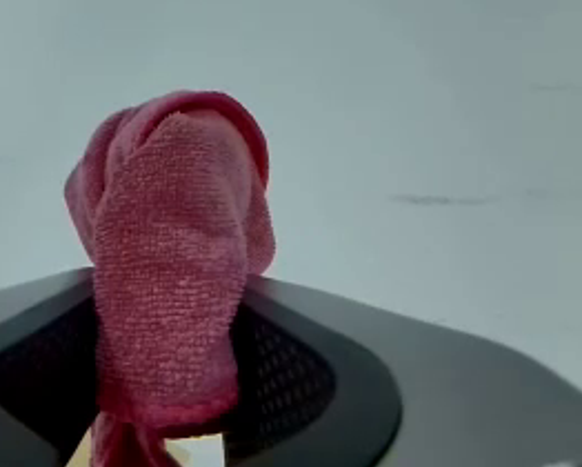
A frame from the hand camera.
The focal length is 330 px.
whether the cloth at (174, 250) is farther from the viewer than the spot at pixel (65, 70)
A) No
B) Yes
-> A
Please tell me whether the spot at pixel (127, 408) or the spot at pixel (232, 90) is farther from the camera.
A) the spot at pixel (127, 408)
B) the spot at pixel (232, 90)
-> B
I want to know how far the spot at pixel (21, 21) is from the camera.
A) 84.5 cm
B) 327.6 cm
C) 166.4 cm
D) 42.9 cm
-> D
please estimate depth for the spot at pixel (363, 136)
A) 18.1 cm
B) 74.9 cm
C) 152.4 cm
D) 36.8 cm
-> D
